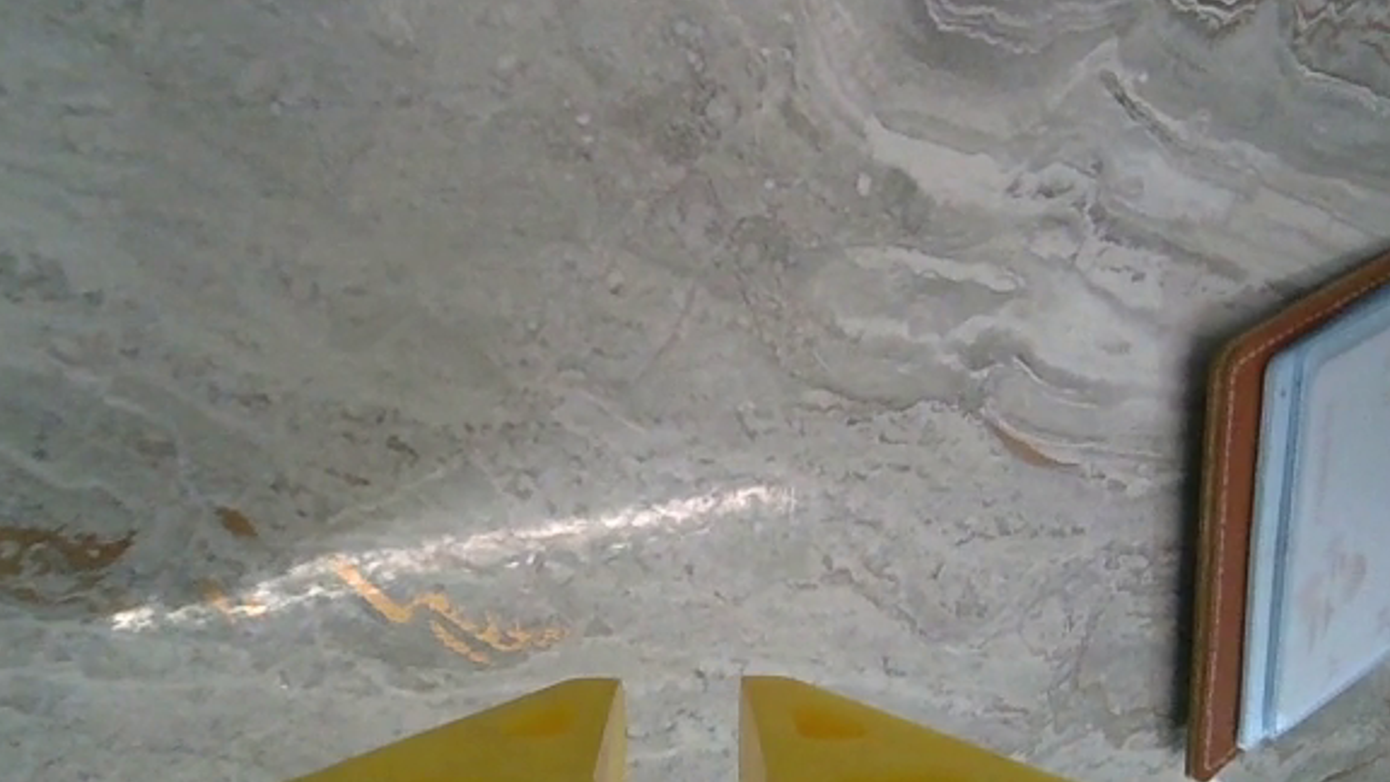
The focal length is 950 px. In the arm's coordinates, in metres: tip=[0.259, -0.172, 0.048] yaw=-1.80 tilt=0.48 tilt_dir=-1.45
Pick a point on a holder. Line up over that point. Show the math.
Holder: pixel (1227, 517)
Spot straight below the gripper: (556, 567)
Offset right in the picture: about 0.129 m
Offset up in the picture: about -0.017 m (measured in the arm's xy plane; from this camera angle, the point appears above the landing spot)
Picture right, in the arm's axes = (cos(yaw), sin(yaw)) = (cos(-1.80), sin(-1.80)) = (-0.227, -0.974)
Picture up, in the arm's axes = (-sin(yaw), cos(yaw)) = (0.974, -0.227)
Move = offset right * picture right + offset up * picture up = 0.129 * (-0.227, -0.974) + (-0.017) * (0.974, -0.227) = (-0.046, -0.122) m
Goal = tip + move = (0.259, -0.172) + (-0.046, -0.122) = (0.213, -0.294) m
Distance to move = sqrt((-0.046)^2 + (-0.122)^2) = 0.130 m
Already lined up (within 0.02 m)? 0.130 >= 0.02, so no
